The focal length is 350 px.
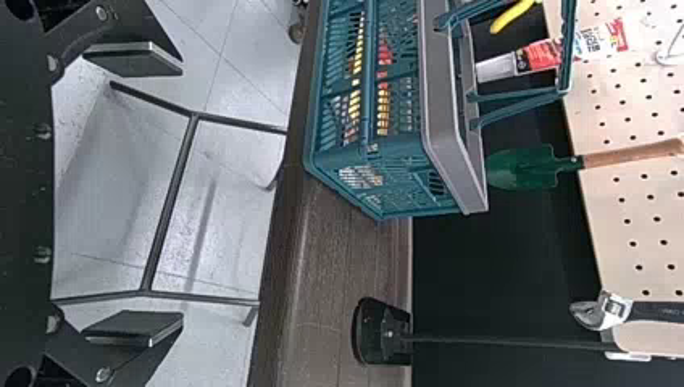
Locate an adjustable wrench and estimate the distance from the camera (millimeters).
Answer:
(602, 310), 342 millimeters

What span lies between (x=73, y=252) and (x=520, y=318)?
0.935 meters

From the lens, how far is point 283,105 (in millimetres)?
1564

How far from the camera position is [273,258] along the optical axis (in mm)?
311

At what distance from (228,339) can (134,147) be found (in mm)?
644

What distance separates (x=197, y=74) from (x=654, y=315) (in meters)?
1.289

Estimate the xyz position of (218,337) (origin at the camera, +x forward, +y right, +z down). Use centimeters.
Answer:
(107.6, -39.8, 45.1)

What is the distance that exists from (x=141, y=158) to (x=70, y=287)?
0.370 metres

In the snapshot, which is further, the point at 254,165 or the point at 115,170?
the point at 254,165

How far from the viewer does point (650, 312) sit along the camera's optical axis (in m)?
0.324

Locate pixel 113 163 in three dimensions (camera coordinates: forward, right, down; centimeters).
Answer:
(91.5, -61.5, -7.4)

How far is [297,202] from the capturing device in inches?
12.68

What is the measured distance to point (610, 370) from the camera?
41.6 cm

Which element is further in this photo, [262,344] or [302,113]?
[302,113]

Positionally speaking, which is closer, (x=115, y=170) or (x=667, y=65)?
(x=667, y=65)

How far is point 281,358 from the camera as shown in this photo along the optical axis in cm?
27.0

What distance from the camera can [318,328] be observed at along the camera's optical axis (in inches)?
12.48

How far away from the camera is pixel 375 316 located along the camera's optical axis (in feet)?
1.355
